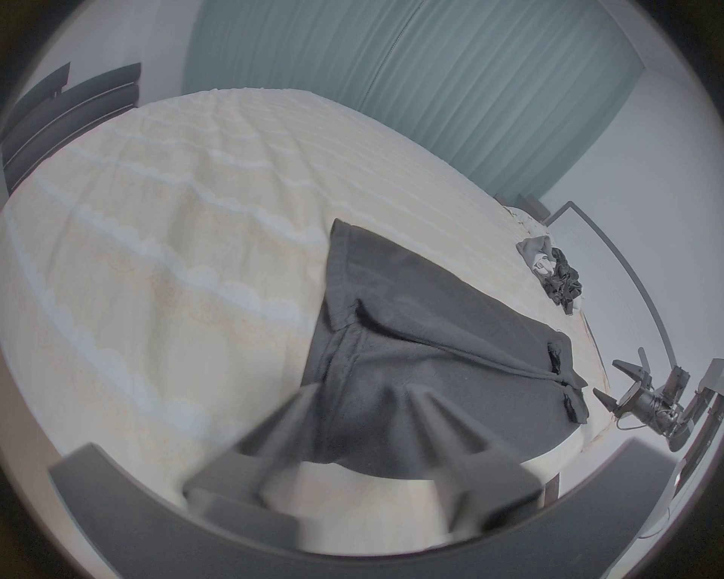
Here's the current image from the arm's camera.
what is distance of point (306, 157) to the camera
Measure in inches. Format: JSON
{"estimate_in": 9.6}
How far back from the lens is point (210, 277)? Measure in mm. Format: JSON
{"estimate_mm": 108}
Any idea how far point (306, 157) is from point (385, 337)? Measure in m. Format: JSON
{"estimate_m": 0.268}
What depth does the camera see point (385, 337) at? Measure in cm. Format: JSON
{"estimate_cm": 13.2}
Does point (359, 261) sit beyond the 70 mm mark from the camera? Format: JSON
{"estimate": true}
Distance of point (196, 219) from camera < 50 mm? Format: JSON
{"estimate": false}
